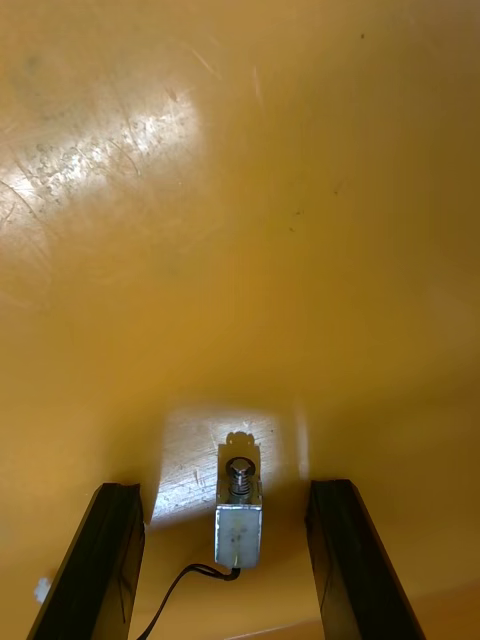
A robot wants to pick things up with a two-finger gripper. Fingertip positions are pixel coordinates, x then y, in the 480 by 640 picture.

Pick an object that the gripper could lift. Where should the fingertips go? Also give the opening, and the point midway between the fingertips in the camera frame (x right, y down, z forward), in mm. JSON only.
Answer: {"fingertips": [[172, 519], [303, 527]], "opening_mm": 33, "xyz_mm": [2, 54, 99]}

